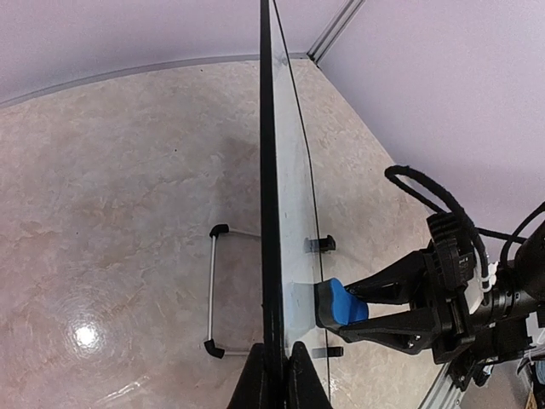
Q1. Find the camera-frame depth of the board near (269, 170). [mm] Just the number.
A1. 102

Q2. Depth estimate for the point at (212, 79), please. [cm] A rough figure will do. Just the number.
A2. 49

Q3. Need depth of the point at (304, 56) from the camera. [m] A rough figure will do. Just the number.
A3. 0.72

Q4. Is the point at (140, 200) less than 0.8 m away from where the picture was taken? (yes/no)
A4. yes

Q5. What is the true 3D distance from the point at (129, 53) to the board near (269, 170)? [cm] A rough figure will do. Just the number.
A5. 46

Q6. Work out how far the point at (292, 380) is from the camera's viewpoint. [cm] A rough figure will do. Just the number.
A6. 7

